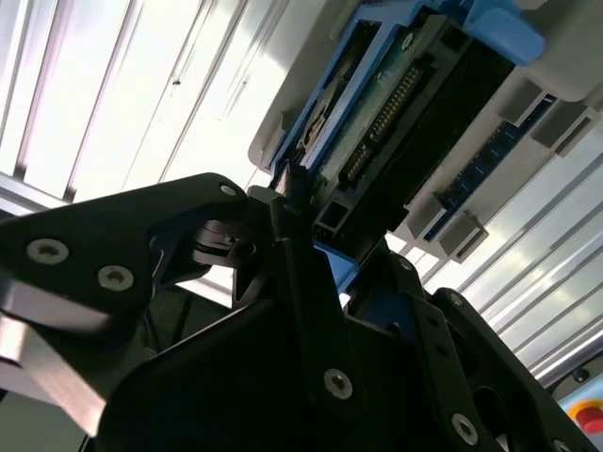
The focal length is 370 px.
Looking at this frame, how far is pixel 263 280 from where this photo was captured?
10.0 centimetres

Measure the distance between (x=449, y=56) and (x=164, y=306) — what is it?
1.45 metres

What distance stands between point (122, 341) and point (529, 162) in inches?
12.73

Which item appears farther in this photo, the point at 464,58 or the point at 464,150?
the point at 464,150

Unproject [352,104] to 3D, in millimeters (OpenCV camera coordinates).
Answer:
(20, -44, 139)

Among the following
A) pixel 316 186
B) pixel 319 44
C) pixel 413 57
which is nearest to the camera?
pixel 413 57

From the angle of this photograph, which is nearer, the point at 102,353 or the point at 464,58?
the point at 102,353

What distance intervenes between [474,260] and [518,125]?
143 mm

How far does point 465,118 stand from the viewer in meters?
0.11

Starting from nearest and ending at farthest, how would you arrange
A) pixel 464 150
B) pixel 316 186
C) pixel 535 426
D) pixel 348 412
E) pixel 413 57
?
pixel 348 412
pixel 535 426
pixel 413 57
pixel 316 186
pixel 464 150

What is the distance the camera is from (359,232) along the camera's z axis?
126mm

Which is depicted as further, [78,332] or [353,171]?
[353,171]

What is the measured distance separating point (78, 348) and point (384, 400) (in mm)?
60

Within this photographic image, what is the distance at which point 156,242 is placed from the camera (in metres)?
0.09

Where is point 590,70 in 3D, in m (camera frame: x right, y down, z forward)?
(0.103, -0.054, 0.131)

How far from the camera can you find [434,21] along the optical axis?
0.339 feet

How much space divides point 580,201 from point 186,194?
355 mm

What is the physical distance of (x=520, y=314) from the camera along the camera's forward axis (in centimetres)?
39.1

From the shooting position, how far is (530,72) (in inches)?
5.30

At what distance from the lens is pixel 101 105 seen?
0.901 feet

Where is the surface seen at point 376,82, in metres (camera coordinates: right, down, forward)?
(0.026, -0.048, 0.127)

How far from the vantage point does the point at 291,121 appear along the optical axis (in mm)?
275

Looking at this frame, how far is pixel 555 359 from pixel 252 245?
0.47 m
